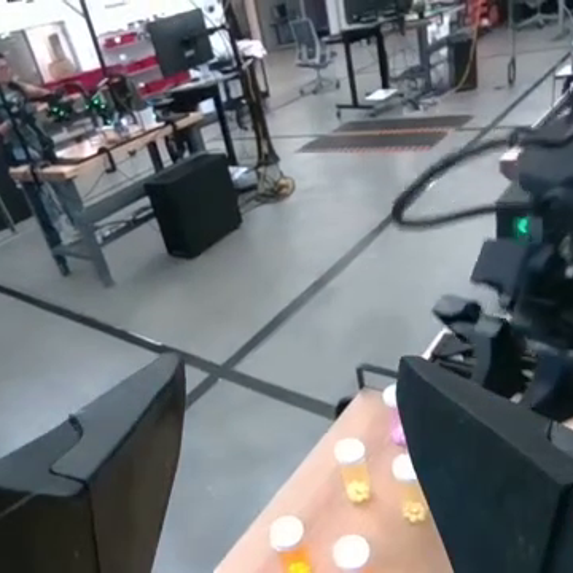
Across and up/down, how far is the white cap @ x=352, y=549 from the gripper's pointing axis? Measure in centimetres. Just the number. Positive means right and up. 7.3, -30.6
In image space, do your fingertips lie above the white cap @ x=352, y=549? yes
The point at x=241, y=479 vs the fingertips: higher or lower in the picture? lower
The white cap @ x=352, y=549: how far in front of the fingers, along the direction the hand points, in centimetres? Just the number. 24.4
